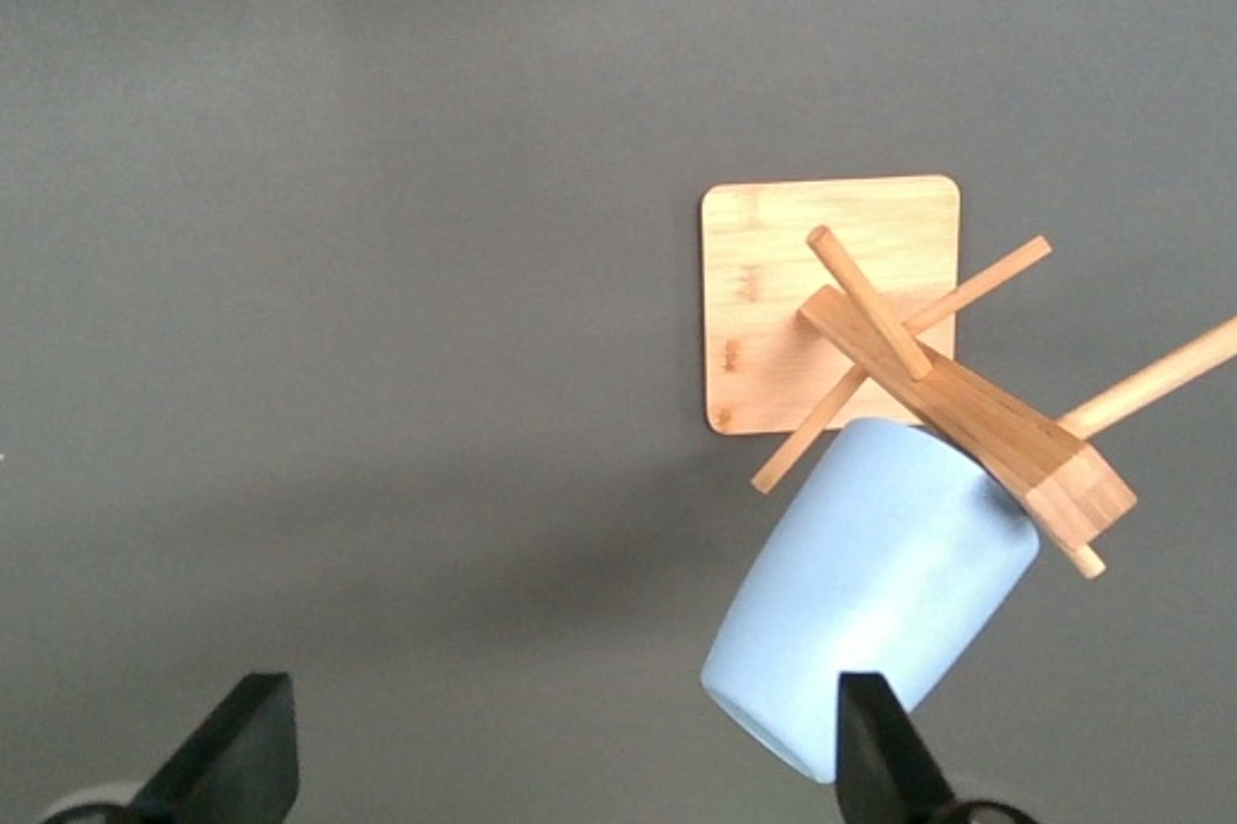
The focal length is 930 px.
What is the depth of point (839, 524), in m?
0.302
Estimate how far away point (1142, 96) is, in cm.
57.0
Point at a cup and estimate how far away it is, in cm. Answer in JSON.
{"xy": [896, 552], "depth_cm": 29.1}
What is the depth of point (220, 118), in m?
0.566
